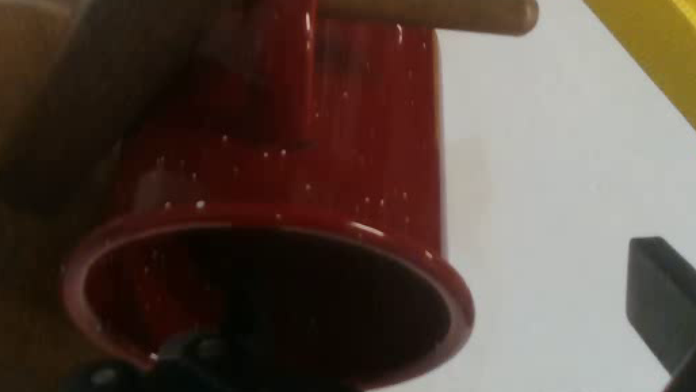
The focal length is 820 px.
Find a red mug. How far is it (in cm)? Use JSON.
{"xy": [279, 186], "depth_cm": 16.9}
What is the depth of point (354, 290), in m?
0.232
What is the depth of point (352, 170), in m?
0.179
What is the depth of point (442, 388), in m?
0.316
